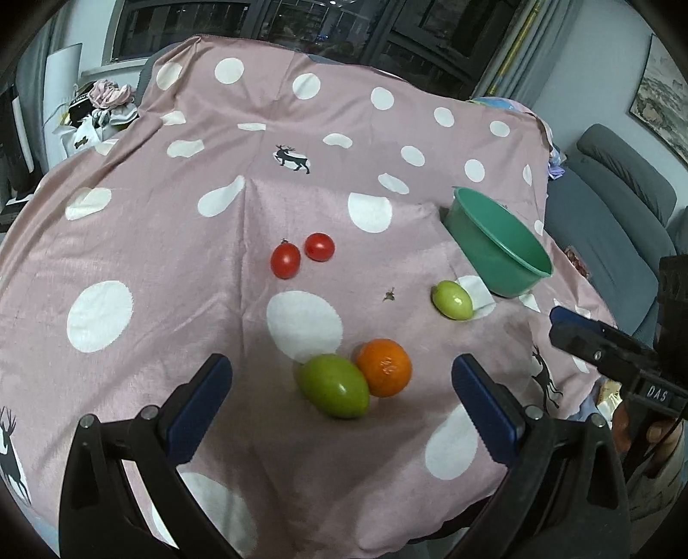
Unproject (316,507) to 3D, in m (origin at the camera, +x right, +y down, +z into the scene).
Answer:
(-0.015, 0.124, 0.105)

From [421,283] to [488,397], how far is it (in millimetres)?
226

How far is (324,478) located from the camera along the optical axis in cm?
11.5

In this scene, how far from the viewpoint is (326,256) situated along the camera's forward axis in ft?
0.869

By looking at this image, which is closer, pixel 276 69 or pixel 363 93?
pixel 276 69

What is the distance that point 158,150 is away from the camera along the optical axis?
0.999ft

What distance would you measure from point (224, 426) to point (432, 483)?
0.153 m

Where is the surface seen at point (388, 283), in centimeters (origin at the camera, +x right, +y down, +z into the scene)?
(4.7, 0.2, 28.0)

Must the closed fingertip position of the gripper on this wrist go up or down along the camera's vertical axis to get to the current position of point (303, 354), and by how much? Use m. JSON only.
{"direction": "down", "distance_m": 0.021}

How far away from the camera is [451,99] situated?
61.3 cm

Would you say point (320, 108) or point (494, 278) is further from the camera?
point (320, 108)

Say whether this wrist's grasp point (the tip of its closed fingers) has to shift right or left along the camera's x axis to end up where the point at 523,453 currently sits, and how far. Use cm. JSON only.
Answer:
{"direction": "right", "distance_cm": 4.8}

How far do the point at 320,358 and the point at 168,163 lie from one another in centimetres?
35.1

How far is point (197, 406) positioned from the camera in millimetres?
72

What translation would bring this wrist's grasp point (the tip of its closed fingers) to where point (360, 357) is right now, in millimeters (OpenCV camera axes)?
(11, 18, 47)

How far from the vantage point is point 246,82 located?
43.9cm

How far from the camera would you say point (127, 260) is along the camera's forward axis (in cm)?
18.2

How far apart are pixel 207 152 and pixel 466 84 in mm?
1570

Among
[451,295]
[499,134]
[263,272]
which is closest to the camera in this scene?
[263,272]

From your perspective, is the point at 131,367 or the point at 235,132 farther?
the point at 235,132

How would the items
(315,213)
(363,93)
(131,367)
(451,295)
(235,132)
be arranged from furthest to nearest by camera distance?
(363,93)
(235,132)
(315,213)
(451,295)
(131,367)

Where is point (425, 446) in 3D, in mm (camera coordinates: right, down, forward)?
(57, 116, 153)

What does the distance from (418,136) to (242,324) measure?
664 millimetres

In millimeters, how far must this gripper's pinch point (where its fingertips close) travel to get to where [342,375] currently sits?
34

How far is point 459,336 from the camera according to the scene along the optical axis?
10.00 inches

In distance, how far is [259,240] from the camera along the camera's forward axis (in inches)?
9.64

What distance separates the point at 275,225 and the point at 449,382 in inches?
9.26
